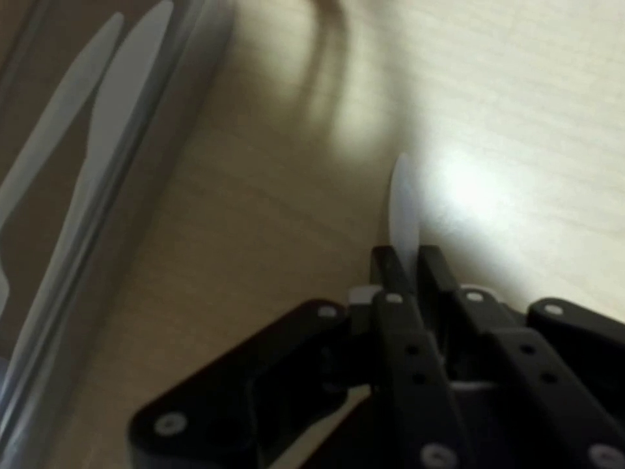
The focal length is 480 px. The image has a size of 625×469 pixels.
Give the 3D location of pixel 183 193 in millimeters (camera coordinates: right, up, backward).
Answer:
(-50, 16, -187)

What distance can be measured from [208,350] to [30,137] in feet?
0.345

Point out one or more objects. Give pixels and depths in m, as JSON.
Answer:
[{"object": "fork", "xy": [404, 205], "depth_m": 0.185}, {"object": "box", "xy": [109, 215], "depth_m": 0.177}]

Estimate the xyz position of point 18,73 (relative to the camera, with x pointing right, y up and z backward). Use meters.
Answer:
(-0.113, 0.062, -0.187)

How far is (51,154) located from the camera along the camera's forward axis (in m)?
0.183

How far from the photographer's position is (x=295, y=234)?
185 millimetres

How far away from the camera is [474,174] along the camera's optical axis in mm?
185

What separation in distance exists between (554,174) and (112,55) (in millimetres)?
177

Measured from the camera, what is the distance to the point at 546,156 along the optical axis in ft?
0.607

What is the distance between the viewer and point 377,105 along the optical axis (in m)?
0.188

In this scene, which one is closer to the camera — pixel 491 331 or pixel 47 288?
pixel 491 331

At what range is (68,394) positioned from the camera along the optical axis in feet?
0.597

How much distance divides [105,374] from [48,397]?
0.020 metres

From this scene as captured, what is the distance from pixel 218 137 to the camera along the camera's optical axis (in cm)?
18.8

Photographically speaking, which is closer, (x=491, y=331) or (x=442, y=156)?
(x=491, y=331)

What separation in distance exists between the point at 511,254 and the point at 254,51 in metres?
0.128

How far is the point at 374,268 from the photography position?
0.157 meters

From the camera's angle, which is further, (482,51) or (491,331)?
(482,51)
